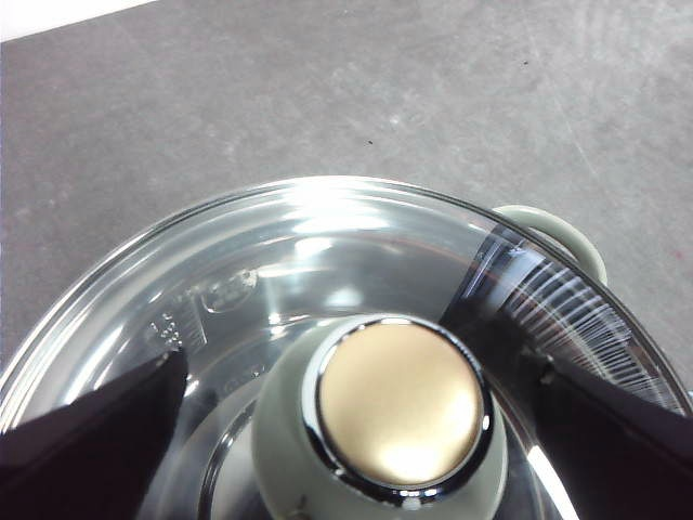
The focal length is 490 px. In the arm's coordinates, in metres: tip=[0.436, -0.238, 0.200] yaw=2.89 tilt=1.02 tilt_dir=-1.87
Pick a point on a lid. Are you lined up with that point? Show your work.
Lid: at (230, 278)
Spot straight below the gripper: (354, 360)
Error right in the image ≈ -0.049 m
Error up in the image ≈ 0.062 m
Image right, in the arm's axes = (cos(yaw), sin(yaw)) = (cos(2.89), sin(2.89)) = (-0.969, 0.249)
Image up, in the arm's axes = (-sin(yaw), cos(yaw)) = (-0.249, -0.969)
Move = error right × image right + error up × image up = -0.049 × (-0.969, 0.249) + 0.062 × (-0.249, -0.969) = (0.032, -0.072) m
Goal = tip + move = (0.436, -0.238) + (0.032, -0.072) = (0.468, -0.310) m
Distance to move = √(0.032² + (-0.072)²) = 0.079 m
Lined up (within 0.02 m)? 0.079 ≥ 0.02, so no
